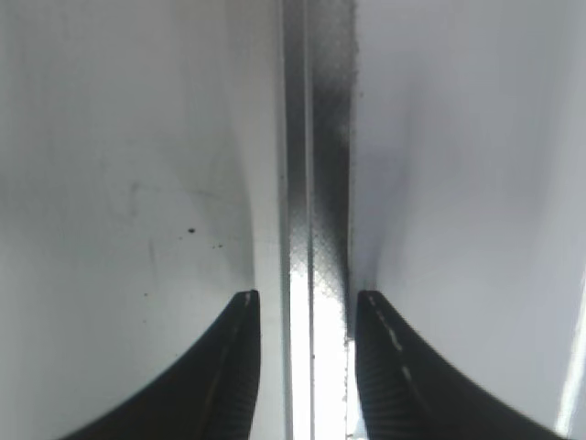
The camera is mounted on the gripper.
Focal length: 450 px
**Question:** Find the depth of the spot at pixel x=317, y=75. Use millimeters. Reply in plain English.
**Answer:** Maybe 108 mm.

**Question:** Find the depth of the spot at pixel x=391, y=104. Use millimeters. Reply in plain English.
**Answer:** Maybe 111 mm.

**Question:** Find the depth of the spot at pixel x=192, y=390. Use millimeters. Reply in plain English.
**Answer:** Maybe 74 mm.

**Question:** Find the depth of the spot at pixel x=248, y=199. Use millimeters. Reply in plain English.
**Answer:** Maybe 120 mm.

**Question:** Find the depth of the spot at pixel x=317, y=145. Use millimeters. Reply in plain English.
**Answer:** Maybe 113 mm.

